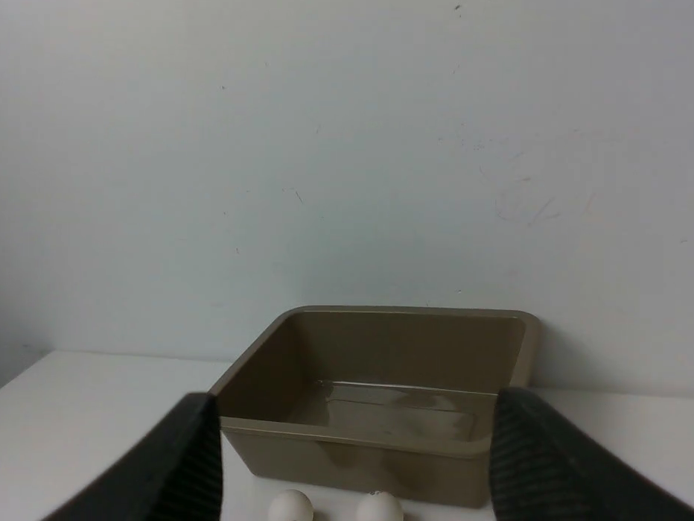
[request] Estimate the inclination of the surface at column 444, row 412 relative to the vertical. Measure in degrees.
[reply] Approximately 89°
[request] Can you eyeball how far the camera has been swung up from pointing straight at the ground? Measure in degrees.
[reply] Approximately 68°
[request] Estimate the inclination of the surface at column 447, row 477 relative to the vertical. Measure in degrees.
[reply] Approximately 16°
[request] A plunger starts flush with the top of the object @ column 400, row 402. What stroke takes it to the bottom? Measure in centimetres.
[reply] Approximately 9.1 cm
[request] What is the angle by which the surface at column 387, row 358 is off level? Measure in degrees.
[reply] Approximately 84°
